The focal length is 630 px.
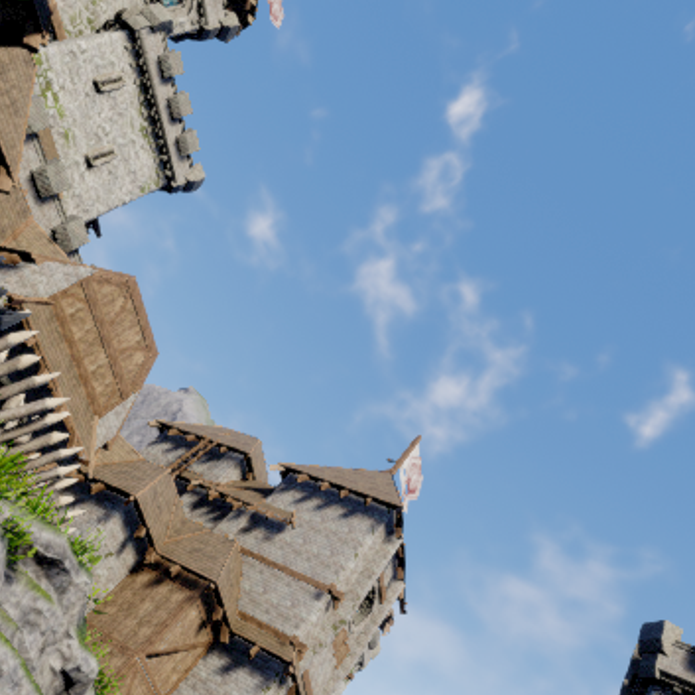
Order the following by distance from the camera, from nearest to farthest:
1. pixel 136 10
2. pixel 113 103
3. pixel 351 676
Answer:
pixel 351 676 → pixel 113 103 → pixel 136 10

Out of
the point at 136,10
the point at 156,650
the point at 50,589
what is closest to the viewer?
the point at 50,589

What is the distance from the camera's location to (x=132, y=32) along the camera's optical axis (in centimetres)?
4270

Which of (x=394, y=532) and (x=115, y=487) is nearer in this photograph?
(x=115, y=487)

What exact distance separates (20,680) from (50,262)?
40.0 ft

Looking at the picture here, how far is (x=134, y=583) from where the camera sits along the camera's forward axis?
2228cm

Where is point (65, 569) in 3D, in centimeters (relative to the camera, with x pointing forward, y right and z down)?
(1021, -490, 389)

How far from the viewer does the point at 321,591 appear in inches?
992

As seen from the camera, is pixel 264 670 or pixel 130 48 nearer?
pixel 264 670

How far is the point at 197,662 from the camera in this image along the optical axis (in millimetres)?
22373

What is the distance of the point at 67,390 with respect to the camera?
1843cm

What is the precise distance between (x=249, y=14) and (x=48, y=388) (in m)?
47.7

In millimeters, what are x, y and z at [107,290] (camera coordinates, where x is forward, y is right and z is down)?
(19880, -7671, -1683)

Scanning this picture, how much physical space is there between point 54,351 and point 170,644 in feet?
36.4

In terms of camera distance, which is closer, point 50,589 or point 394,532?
point 50,589

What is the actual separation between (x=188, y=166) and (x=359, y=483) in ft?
96.3

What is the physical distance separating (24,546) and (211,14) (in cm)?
5094

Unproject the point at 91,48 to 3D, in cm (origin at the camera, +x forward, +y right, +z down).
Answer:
(4052, -1593, -1805)

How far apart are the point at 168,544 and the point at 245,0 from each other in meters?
49.0

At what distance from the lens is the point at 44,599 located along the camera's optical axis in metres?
9.92

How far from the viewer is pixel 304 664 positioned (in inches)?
924

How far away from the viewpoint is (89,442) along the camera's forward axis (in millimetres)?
19475

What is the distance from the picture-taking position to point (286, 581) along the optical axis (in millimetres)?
25747
